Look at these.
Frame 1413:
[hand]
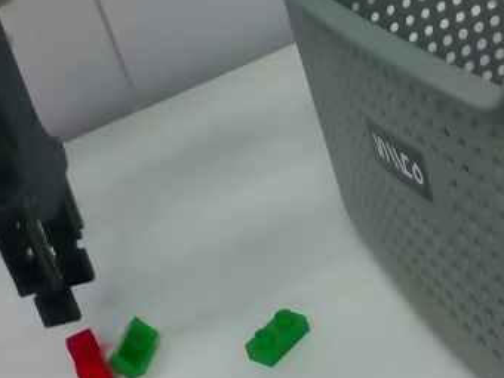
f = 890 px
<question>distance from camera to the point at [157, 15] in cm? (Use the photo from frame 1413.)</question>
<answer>about 79.1 cm</answer>
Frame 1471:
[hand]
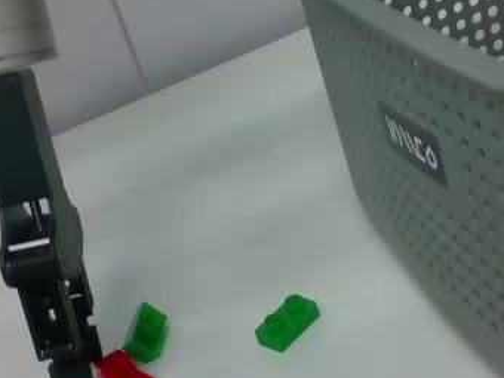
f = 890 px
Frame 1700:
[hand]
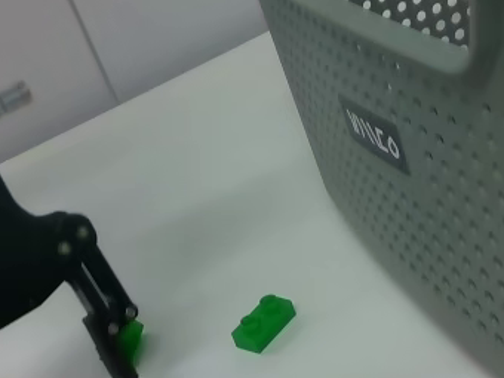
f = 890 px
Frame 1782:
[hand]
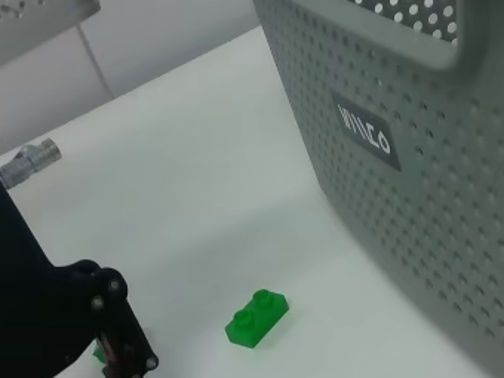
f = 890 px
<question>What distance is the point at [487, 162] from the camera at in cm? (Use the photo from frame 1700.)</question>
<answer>about 27.4 cm</answer>
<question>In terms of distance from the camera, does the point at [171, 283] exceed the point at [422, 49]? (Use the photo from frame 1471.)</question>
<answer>yes</answer>
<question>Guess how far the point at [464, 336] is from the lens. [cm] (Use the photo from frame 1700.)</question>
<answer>about 37.2 cm</answer>
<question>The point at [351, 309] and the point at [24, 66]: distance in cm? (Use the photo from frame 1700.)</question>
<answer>about 44.1 cm</answer>
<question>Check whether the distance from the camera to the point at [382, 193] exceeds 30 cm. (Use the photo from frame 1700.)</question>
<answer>yes</answer>
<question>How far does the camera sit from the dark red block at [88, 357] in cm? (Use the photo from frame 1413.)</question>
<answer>about 46.1 cm</answer>
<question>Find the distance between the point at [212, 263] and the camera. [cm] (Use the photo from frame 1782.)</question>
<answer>about 51.4 cm</answer>
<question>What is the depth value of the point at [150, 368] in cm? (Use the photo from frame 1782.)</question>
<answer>about 39.0 cm</answer>
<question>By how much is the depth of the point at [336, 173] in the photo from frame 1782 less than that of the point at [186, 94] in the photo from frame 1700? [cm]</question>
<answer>30.0 cm</answer>
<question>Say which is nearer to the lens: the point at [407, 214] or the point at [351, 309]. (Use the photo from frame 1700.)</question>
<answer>the point at [407, 214]</answer>
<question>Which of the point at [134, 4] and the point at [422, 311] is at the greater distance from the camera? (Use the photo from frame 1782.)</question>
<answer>the point at [134, 4]</answer>
